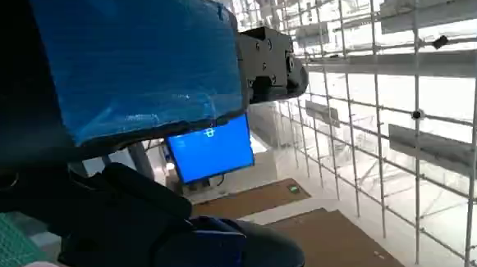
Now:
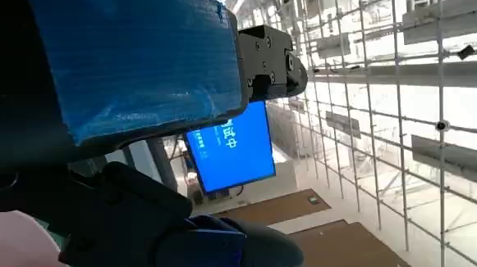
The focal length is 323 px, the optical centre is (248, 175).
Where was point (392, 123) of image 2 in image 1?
[370, 112]
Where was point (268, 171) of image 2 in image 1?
[248, 161]
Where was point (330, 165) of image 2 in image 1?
[310, 154]
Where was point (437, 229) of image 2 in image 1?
[412, 216]
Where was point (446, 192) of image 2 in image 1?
[421, 180]
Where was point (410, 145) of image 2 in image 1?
[387, 134]
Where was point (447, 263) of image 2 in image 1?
[421, 248]
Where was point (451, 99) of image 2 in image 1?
[425, 88]
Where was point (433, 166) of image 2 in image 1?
[410, 154]
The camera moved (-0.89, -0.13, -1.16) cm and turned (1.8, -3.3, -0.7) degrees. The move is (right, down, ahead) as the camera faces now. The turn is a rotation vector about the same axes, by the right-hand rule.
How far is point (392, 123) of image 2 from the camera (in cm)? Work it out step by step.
In image 1: (370, 112)
Lens distortion: small
Without the rotation = (370, 112) rotated by (-1.8, 3.3, 0.7) degrees = (392, 123)
Parallax in x = 392 - 392 = 0 px, too small to triangulate
Depth by eye ≈ 345.8 cm
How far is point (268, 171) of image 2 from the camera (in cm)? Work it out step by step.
In image 1: (248, 161)
Lens distortion: small
Without the rotation = (248, 161) rotated by (-1.8, 3.3, 0.7) degrees = (267, 171)
Parallax in x = 267 - 268 = -1 px, too small to triangulate
Depth by eye ≈ 143.8 cm
